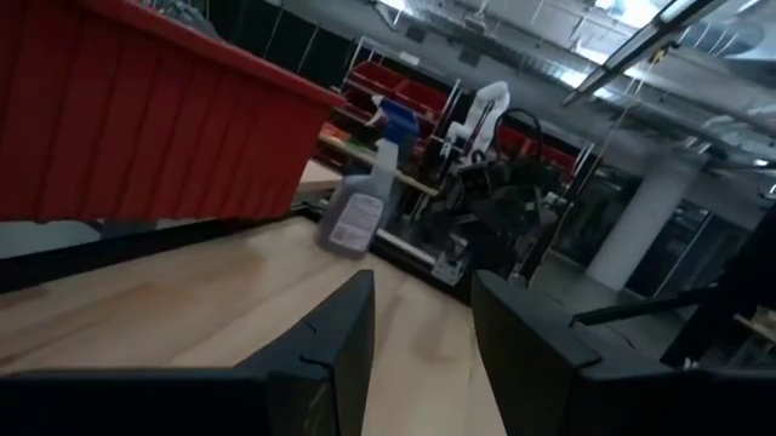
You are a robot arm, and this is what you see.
I'm teleoperating. How do I nudge the gripper in its own frame to get to the bin at <160, 127>? Move 9.2 in to the left, 0.5 in up and 11.3 in forward.
